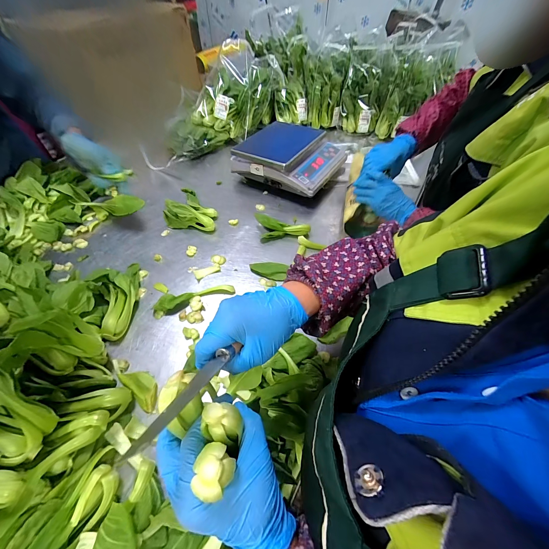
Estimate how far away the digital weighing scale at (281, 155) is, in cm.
85.0
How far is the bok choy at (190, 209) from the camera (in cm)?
75.4
